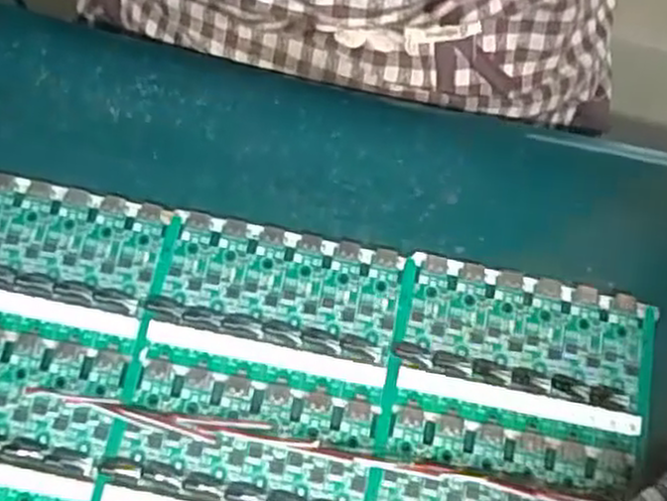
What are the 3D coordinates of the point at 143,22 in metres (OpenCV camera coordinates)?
(-0.106, -0.127, 0.411)

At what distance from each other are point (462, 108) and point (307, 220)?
0.11 m

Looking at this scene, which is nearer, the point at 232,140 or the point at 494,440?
the point at 494,440

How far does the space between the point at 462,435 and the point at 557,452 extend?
0.04 meters

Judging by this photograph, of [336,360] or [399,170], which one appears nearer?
[336,360]

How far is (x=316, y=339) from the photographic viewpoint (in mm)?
304

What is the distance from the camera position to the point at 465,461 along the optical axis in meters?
0.30

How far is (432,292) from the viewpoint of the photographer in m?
0.32

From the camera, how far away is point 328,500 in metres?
0.29

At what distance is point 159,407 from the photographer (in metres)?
0.30

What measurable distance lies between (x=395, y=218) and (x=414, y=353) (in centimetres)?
5.9

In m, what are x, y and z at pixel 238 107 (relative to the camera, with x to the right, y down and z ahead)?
(-0.043, -0.064, 0.335)

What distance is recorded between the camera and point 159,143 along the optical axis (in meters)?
0.33

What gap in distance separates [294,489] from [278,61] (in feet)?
0.68

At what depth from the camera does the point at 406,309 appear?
31.2 cm

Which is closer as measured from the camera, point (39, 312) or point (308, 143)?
point (39, 312)

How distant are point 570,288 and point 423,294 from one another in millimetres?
62

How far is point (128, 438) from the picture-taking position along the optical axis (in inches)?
11.53

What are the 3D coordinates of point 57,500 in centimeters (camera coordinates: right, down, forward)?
(-10.4, 9.4, 28.4)

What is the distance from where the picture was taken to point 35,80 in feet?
1.08

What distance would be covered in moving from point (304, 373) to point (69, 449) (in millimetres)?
94
